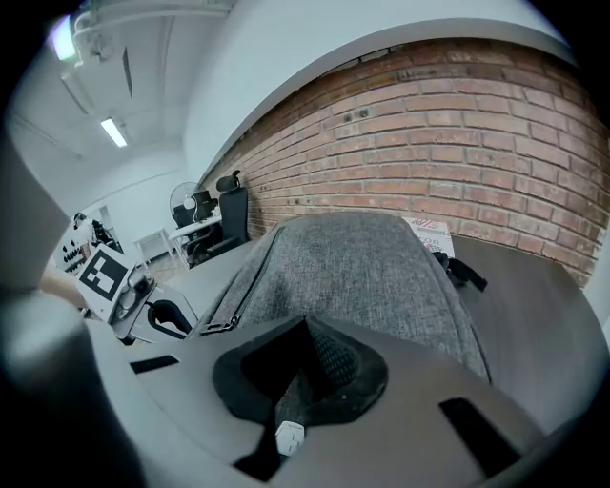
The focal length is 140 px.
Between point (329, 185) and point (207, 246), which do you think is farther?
point (207, 246)

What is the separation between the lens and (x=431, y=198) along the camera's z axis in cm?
38.9

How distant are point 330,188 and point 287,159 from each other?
34.0cm

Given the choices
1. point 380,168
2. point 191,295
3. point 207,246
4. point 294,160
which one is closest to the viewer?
point 191,295

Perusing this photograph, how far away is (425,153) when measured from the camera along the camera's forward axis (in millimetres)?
343

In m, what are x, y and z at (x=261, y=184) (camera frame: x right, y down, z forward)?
(-0.354, -0.482, 1.054)

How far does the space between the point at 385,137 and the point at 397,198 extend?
22.8 centimetres

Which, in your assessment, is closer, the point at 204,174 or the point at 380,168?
the point at 380,168

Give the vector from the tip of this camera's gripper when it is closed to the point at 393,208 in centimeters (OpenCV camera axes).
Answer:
(34.0, -19.9, 39.4)

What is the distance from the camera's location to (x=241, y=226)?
3.790ft

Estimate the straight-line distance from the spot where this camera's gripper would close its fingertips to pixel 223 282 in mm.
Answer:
325

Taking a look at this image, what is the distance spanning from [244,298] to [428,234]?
455mm

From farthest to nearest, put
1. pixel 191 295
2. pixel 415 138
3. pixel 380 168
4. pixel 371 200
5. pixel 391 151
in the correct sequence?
pixel 371 200
pixel 380 168
pixel 391 151
pixel 415 138
pixel 191 295

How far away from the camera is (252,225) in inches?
58.07

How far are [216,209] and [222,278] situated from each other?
5.912 feet

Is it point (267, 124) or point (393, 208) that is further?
point (267, 124)

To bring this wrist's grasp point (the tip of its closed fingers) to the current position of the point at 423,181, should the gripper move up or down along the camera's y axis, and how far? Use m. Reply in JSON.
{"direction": "up", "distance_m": 0.271}

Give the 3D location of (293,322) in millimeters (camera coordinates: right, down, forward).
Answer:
(-10, 54, 95)

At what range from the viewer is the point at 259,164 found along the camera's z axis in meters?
0.970

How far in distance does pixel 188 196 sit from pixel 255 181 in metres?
1.066

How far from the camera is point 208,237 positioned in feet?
4.512

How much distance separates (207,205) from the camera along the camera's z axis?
1727 millimetres

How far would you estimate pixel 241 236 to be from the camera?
1.177 meters

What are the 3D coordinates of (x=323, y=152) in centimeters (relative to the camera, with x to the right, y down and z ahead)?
(7.8, -43.8, 60.1)

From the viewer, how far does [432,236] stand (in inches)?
12.62

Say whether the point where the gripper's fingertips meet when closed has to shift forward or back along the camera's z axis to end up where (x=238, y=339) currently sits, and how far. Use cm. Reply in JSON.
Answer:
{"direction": "back", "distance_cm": 4.0}

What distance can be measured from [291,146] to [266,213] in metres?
0.599
